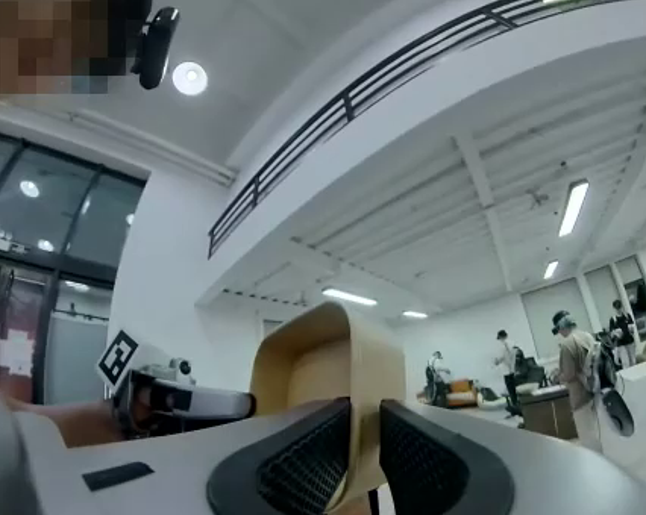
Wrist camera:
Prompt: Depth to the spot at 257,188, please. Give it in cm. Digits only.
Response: 296

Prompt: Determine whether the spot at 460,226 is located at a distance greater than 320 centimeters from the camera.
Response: no

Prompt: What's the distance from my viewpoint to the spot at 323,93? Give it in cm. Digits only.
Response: 290

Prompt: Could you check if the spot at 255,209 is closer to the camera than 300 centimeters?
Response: yes

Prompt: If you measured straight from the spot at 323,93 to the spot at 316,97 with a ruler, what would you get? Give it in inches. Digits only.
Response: 6

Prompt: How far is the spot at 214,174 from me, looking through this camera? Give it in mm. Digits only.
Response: 4246

